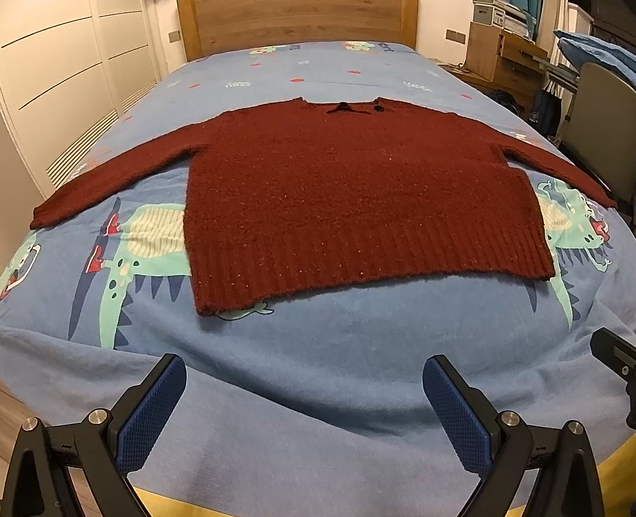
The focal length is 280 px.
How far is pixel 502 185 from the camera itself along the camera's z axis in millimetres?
306

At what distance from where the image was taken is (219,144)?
393 millimetres

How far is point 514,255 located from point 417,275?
11.9 cm

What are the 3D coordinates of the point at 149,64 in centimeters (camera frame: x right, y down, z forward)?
(-119.0, -143.7, 140.7)

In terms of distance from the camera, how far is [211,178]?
0.337 metres

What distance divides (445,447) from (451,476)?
0.090 ft

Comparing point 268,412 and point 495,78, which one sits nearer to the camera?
point 268,412

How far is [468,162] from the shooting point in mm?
344

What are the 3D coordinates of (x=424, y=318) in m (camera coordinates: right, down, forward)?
(0.093, 0.051, 0.230)

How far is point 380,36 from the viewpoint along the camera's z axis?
4.422 feet

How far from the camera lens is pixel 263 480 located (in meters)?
0.153

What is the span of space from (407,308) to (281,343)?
112mm

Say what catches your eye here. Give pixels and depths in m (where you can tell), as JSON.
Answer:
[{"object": "wooden headboard", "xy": [296, 15]}, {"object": "bed", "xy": [301, 424], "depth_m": 0.186}, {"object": "dark red knit sweater", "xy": [346, 194], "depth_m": 0.315}]

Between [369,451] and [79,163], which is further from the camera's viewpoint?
[79,163]

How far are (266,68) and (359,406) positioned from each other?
3.298 ft

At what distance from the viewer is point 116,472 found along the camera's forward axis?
3.8 cm

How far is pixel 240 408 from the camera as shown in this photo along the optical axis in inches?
7.47

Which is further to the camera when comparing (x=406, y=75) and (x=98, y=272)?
(x=406, y=75)
